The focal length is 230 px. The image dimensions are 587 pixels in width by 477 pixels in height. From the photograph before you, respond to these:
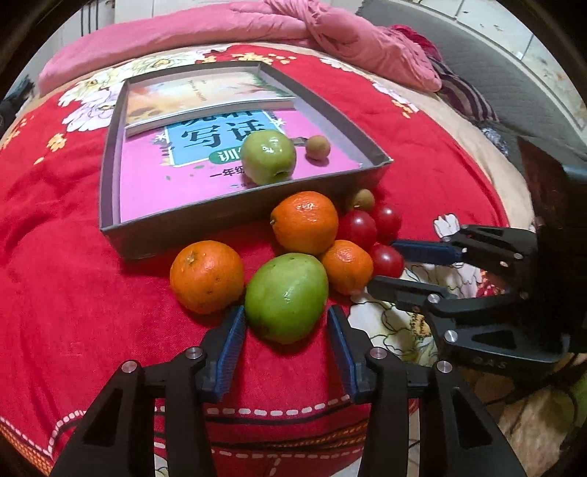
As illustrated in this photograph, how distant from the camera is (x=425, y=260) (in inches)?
5.91

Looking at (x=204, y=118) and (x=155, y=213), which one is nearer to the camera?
(x=155, y=213)

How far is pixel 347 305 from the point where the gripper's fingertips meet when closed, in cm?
4.2

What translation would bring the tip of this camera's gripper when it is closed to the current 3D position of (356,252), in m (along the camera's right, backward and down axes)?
(0.042, -0.008, -0.034)

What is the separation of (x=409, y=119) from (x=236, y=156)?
1.138 ft

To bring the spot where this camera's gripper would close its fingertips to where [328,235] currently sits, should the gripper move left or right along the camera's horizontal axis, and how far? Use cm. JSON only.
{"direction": "right", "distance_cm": 2.4}

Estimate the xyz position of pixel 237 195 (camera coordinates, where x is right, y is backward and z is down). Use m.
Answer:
(-0.028, -0.118, -0.030)

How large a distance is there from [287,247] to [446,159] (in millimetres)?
339

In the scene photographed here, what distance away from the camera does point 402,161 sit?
0.243 metres

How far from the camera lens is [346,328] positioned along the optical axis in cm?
9.6

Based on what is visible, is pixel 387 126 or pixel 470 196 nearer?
pixel 470 196

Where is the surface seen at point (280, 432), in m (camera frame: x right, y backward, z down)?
(-0.005, -0.099, 0.103)

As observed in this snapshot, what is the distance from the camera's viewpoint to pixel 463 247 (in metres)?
0.133

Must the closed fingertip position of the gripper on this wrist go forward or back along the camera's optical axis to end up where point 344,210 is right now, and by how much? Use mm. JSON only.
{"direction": "forward", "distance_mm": 48}

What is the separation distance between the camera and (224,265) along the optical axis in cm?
10.7

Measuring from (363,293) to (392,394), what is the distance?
0.100 metres

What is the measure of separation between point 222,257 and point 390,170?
206 mm

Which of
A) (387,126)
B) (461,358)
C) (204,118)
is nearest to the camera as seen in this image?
(461,358)

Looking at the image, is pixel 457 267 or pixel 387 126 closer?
pixel 457 267

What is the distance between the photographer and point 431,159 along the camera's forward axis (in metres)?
0.272

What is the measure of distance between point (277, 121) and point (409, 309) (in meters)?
0.224

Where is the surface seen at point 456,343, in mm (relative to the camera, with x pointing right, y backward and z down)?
(77, -77, 42)

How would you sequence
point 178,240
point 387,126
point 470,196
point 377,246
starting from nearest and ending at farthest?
point 178,240 < point 377,246 < point 470,196 < point 387,126

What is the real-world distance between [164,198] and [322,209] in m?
0.110

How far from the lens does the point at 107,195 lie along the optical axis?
107 mm

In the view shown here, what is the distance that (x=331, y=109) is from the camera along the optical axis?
0.711ft

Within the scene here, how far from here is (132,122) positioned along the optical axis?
16.1 cm
